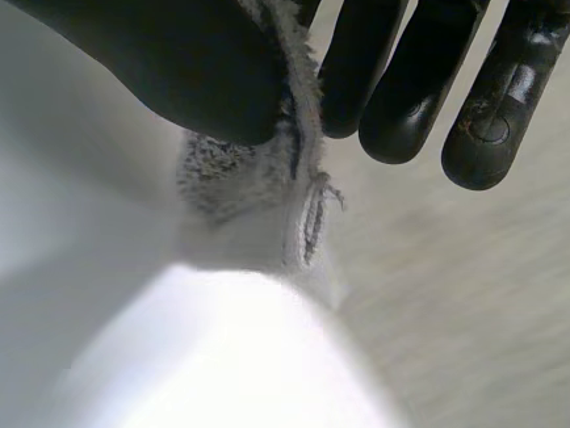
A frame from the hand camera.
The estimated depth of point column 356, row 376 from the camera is 65.9 centimetres.
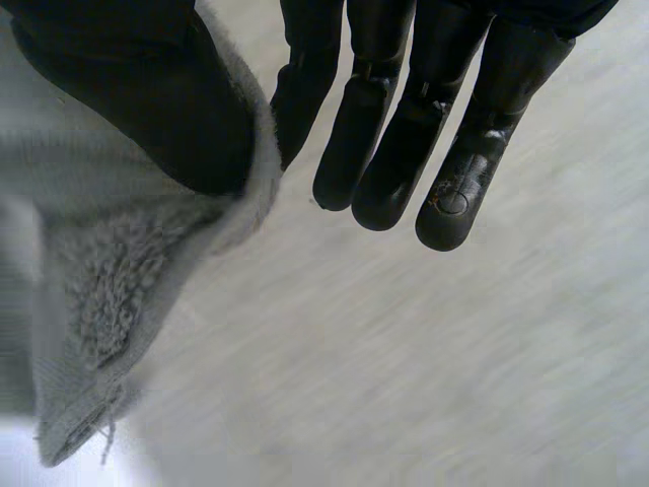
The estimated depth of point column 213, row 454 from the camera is 52.8 centimetres.
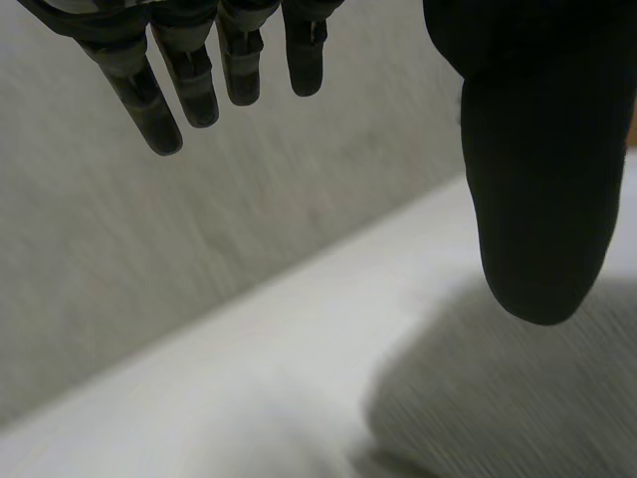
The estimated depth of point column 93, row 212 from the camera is 56.3 centimetres.
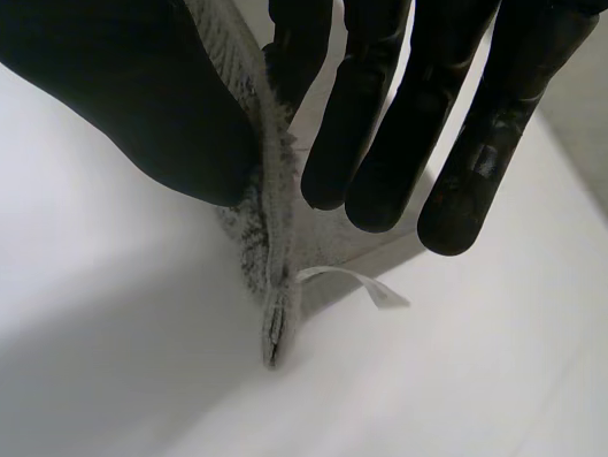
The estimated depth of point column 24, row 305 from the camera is 23.4 centimetres.
